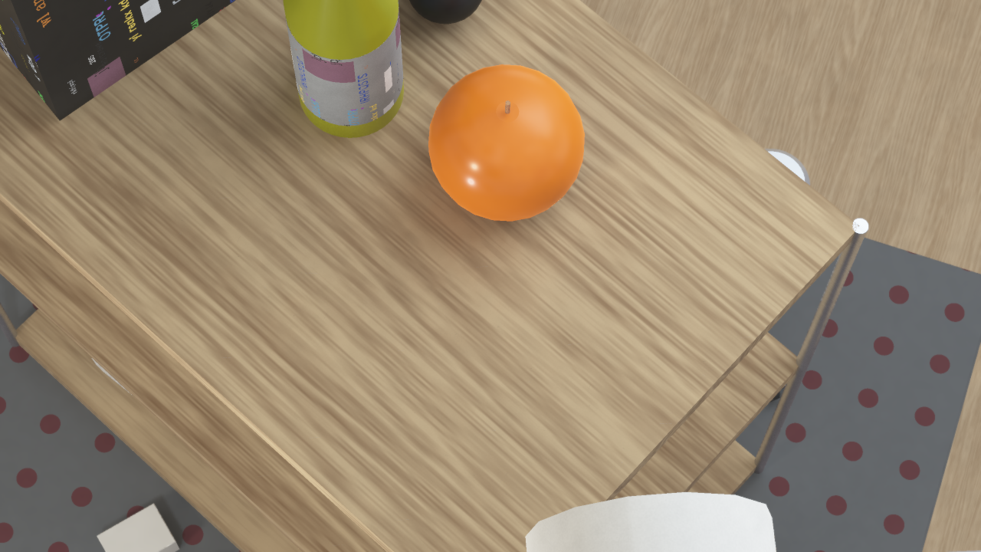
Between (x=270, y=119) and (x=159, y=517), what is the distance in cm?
45.3

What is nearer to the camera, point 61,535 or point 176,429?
point 176,429

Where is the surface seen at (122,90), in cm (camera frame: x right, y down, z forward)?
(-19.7, -10.0, 118.8)

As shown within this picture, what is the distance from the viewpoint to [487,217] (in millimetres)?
1133

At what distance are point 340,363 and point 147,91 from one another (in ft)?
0.61

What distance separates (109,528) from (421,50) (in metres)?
0.51

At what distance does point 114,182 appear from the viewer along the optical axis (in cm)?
116.8

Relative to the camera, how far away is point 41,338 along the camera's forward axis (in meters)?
1.59

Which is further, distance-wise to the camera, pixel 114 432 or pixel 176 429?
pixel 114 432

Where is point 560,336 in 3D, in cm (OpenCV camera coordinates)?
(3.6, 3.1, 113.8)

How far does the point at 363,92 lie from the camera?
1131mm

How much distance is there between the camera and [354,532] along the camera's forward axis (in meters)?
1.32

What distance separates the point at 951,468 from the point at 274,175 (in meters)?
1.30

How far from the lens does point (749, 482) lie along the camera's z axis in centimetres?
157.7

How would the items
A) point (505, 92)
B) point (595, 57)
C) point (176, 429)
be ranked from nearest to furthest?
point (505, 92) → point (595, 57) → point (176, 429)

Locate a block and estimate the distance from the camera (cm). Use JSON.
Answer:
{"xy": [139, 533], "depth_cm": 153.7}

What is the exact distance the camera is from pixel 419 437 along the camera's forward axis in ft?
3.67

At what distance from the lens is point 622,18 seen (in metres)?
2.49
